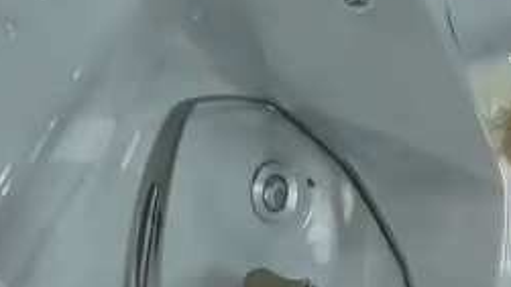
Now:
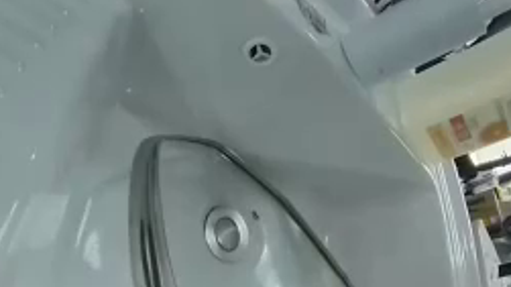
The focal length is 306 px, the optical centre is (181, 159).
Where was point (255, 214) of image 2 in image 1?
[310, 180]
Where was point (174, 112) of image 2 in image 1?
[243, 54]
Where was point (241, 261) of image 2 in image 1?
[286, 224]
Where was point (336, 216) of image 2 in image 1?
[394, 197]
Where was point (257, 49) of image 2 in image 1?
out of view
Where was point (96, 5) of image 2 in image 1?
out of view
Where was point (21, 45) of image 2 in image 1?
out of view
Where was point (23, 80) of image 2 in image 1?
out of view
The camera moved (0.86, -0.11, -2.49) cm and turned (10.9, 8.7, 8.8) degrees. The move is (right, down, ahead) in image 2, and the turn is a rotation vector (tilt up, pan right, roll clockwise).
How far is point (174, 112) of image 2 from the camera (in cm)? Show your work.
Match in image 1: (243, 54)
Lens distortion: small
Corrected for the turn = (243, 54) rotated by (-10.9, -8.7, -8.8) degrees = (183, 113)
Shift in x = 183 - 174 = 9 px, too small to triangulate
Estimated depth ~ 27.5 cm
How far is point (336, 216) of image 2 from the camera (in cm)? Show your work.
Match in image 1: (394, 197)
Lens distortion: too large to triangulate
Estimated depth ~ 36.3 cm
